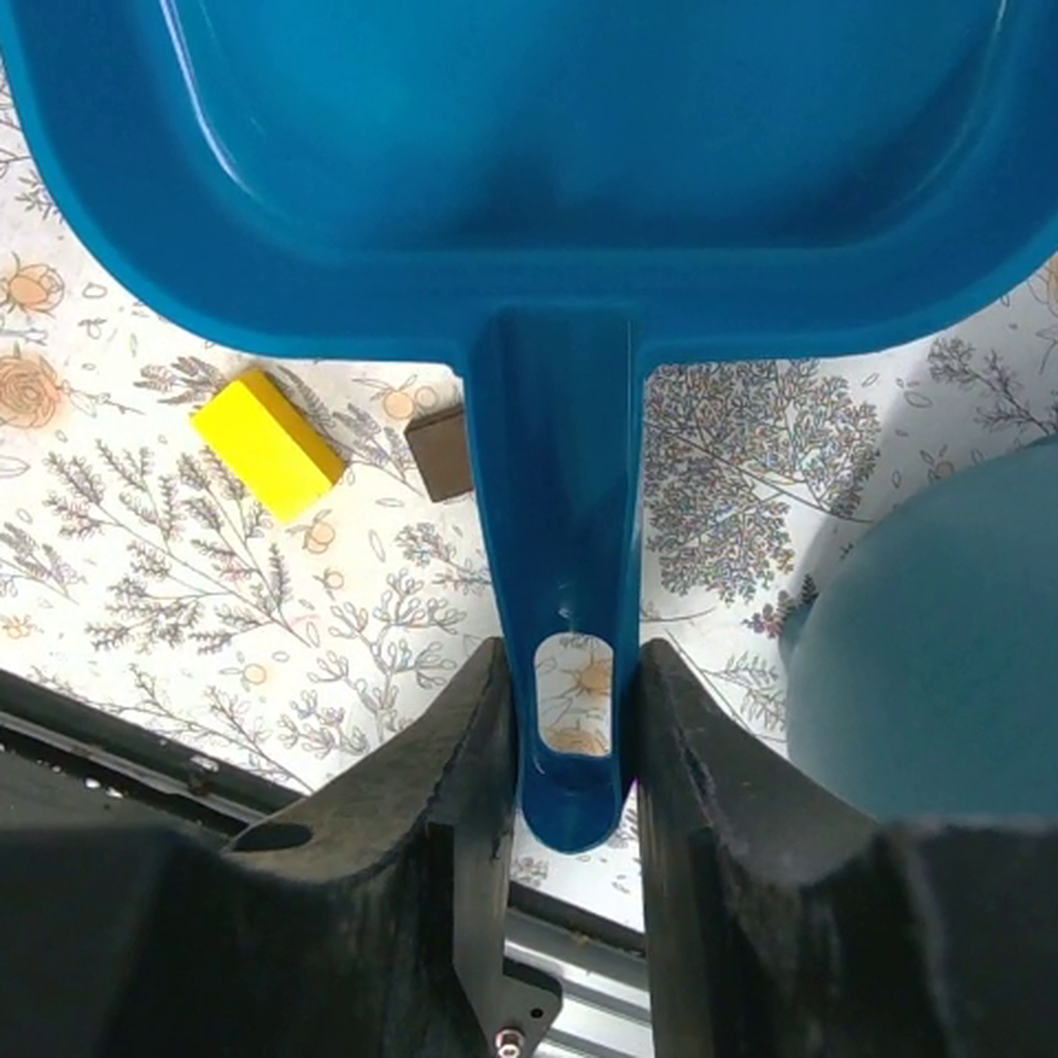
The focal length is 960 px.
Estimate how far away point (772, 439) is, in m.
0.372
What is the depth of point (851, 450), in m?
0.375
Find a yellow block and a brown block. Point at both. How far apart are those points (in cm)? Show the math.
Yellow block: pixel (265, 441), depth ~ 33.9 cm
Brown block: pixel (439, 430), depth ~ 35.3 cm
Difference in the image plane ~ 6.0 cm
Depth difference = 35.3 - 33.9 = 1.4 cm
Distance = sqrt(difference in the image plane**2 + depth difference**2) = sqrt(6.0**2 + 1.4**2) = 6.2 cm
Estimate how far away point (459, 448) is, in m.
0.355
